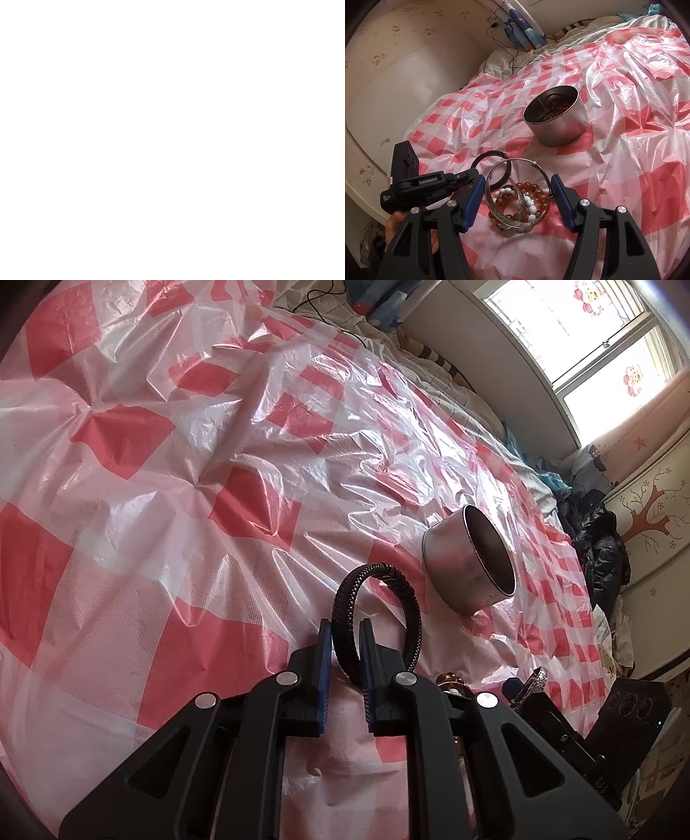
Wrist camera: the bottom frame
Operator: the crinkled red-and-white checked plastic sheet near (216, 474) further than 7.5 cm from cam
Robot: yes
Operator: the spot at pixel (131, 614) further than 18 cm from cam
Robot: no
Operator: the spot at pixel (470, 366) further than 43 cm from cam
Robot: yes
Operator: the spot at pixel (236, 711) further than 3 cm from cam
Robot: yes
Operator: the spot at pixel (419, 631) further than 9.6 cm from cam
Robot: yes
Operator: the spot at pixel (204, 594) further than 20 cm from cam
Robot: no
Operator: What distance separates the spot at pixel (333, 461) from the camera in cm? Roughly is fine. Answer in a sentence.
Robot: It's 21 cm away.
